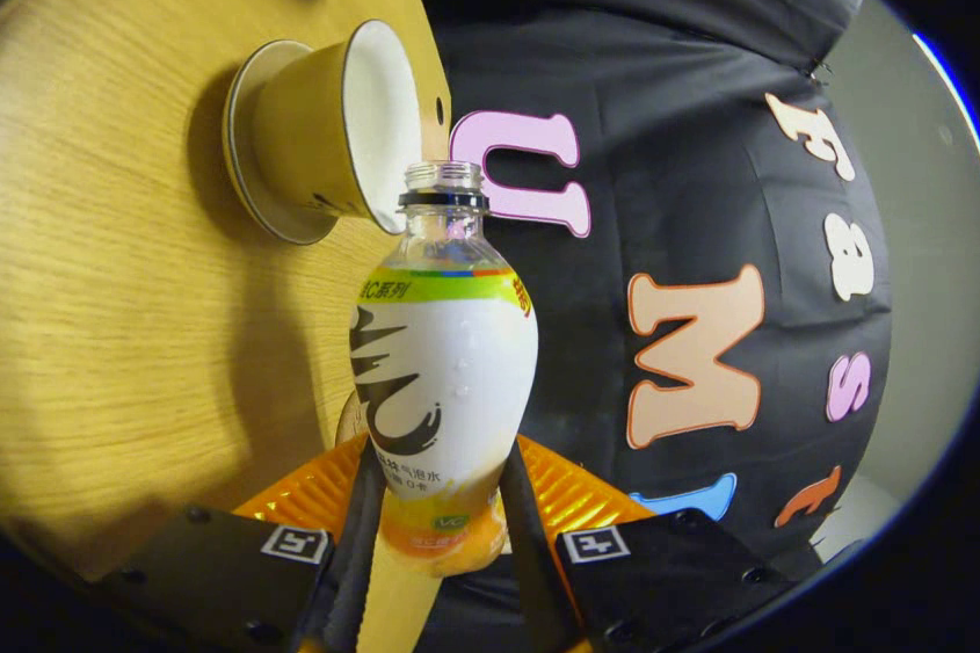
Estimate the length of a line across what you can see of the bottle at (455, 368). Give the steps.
True span ≈ 5.6 cm
Edges: (353, 368), (535, 368)
Span in the image = 535 − 353 = 182 px
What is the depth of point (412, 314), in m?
0.101
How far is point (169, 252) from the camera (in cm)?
9.3
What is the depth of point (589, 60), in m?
0.757
